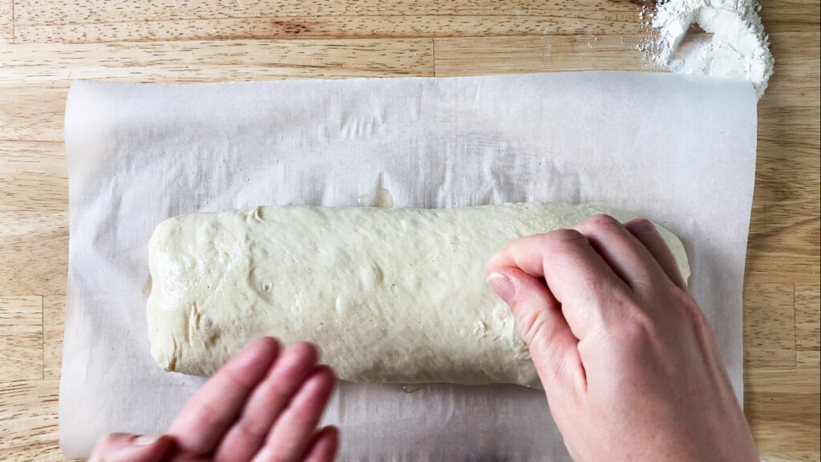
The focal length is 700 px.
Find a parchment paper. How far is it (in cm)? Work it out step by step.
Position in the image: (419, 166)
Endpoints: (70, 255), (750, 171)
Apparent span = √((750 − 70)² + (255 − 171)²) = 685 px
Physical span ≈ 41.0 cm
Distance = focal length × physical span ÷ apparent span = 700 × 41.0 ÷ 685 = 41.9 cm
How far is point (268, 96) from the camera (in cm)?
42.2
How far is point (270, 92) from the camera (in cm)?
42.2
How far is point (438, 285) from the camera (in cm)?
36.6
